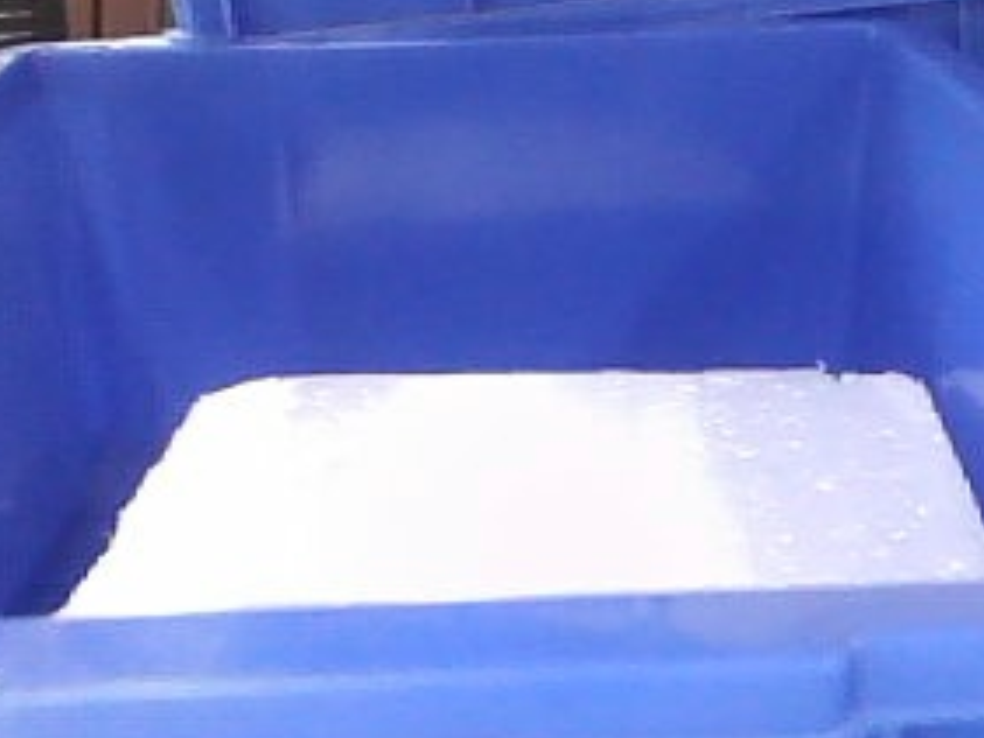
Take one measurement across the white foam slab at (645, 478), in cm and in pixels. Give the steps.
Real span: about 24.4 cm
Endpoints: (126, 500), (962, 466)
Span in pixels = sqrt((962 - 126)^2 + (500 - 466)^2) = 837 px
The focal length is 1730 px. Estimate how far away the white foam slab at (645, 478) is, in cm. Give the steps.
Distance from the camera = focal length * real span / span in pixels = 1730 * 24.4 / 837 = 50.4 cm
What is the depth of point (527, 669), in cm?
23.1
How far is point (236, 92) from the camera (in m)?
0.669
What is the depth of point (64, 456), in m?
0.635
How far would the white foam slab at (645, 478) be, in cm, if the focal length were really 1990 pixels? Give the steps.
Distance from the camera = focal length * real span / span in pixels = 1990 * 24.4 / 837 = 58.0 cm
